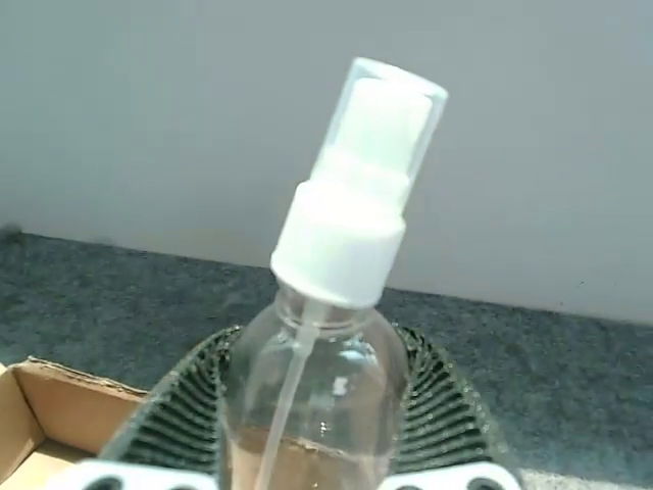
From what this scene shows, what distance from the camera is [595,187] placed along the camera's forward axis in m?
0.227

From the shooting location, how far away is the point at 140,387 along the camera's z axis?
8.13 inches

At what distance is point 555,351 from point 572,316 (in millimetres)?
35

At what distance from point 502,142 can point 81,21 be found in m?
0.209

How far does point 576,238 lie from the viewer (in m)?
0.244

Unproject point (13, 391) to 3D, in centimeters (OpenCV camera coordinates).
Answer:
(-11.4, 5.1, 16.1)

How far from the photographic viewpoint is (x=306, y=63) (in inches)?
8.45

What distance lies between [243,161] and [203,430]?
0.181 metres

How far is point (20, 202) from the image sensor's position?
286 millimetres

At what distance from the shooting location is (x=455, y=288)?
0.898 ft

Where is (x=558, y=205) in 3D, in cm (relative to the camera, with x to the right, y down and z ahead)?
(11.3, -2.0, 23.6)

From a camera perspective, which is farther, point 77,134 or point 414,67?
point 77,134

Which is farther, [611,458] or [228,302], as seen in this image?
[228,302]

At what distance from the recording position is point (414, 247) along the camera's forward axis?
0.861ft

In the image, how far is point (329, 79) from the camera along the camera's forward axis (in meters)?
0.217

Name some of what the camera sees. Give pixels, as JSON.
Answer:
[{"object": "clear capped bottle", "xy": [315, 408]}]

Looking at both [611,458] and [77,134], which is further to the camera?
[77,134]

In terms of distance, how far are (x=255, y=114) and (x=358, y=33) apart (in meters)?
0.065
